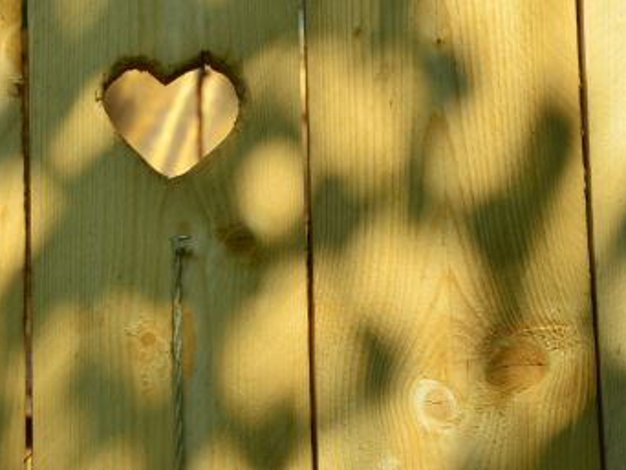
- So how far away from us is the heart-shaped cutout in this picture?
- 0.876 m
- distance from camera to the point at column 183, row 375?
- 0.831 m
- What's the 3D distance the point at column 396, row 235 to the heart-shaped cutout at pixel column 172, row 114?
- 0.134 m
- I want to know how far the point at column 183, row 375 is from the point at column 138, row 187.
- 0.096 m
